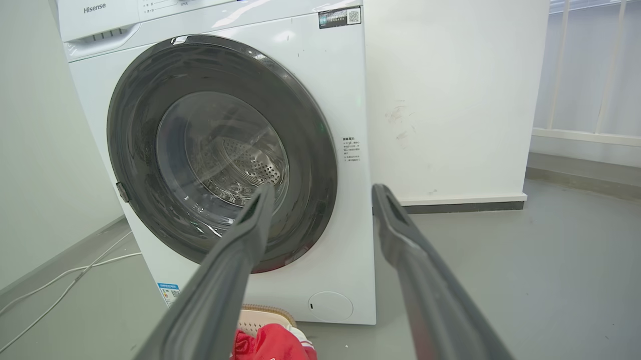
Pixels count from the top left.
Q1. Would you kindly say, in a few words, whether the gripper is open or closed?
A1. It is open.

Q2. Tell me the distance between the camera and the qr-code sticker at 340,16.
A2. 38.1 cm

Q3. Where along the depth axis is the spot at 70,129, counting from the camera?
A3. 108.9 cm

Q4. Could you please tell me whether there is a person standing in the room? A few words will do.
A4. No, nobody is visible.

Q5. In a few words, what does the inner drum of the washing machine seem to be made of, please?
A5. Shiny, perforated metal.

